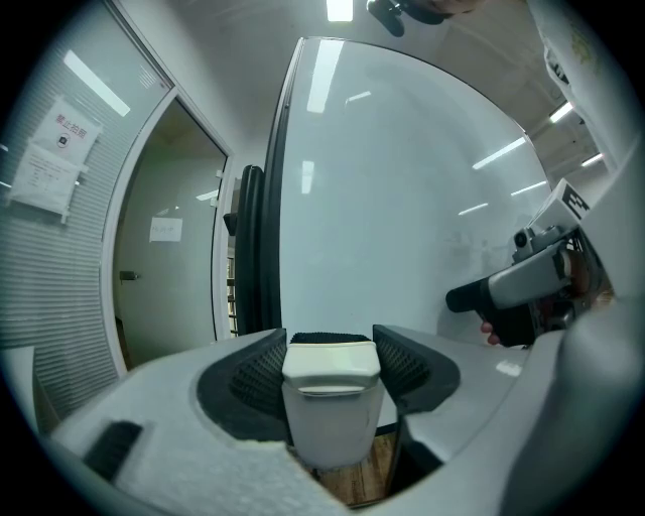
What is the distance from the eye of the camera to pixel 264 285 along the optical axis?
127mm

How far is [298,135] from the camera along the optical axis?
0.502ft

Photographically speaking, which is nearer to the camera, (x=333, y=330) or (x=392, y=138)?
(x=333, y=330)

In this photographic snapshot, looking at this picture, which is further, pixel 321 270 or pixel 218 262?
pixel 218 262

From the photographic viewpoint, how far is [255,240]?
12.7 cm

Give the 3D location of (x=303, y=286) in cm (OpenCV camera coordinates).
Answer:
(-1.9, 2.8, 13.9)

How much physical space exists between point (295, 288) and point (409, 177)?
0.605 ft

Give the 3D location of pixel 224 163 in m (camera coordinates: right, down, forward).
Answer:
(-1.024, -0.955, 1.250)

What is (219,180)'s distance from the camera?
4.041 feet

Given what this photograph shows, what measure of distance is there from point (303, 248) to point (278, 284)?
41 mm

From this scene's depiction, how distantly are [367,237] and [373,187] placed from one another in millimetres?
58

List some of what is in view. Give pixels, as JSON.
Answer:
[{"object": "white eraser", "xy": [332, 365]}]

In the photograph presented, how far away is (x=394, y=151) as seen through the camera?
0.163m

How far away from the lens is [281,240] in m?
0.141

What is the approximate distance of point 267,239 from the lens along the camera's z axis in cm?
13.3

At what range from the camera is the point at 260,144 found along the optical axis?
142.4cm

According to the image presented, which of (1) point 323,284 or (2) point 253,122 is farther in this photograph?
(2) point 253,122

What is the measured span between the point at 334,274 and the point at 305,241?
41mm
